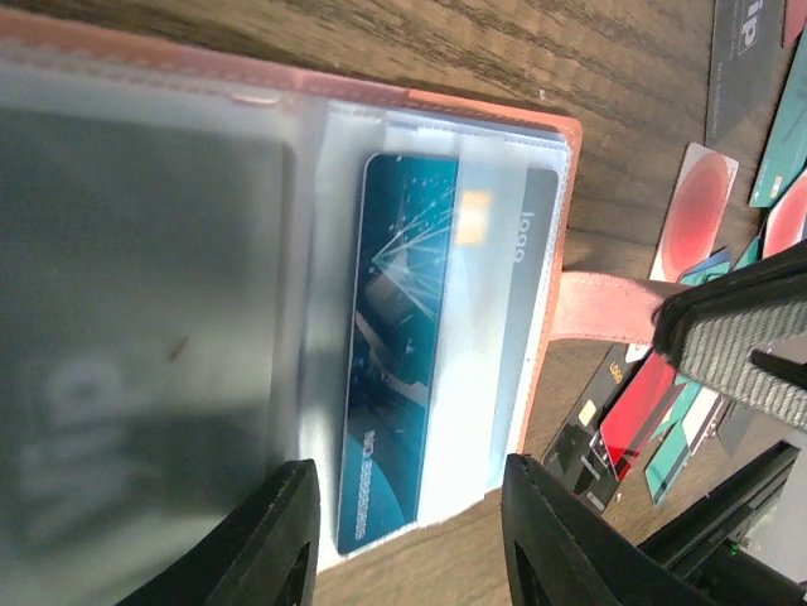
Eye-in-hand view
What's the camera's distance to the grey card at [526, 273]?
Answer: 0.119 m or so.
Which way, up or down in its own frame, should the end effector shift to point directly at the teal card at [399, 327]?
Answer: It's up in the gripper's frame.
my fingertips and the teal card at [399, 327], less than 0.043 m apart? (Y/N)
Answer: Y.
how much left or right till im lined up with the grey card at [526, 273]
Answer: About 0.028 m to the right, I think.
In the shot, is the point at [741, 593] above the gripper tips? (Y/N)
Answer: N.
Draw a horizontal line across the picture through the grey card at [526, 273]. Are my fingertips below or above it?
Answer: In the picture, the fingertips are below the grey card at [526, 273].
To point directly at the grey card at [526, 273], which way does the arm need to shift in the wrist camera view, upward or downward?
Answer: Nudge it up.
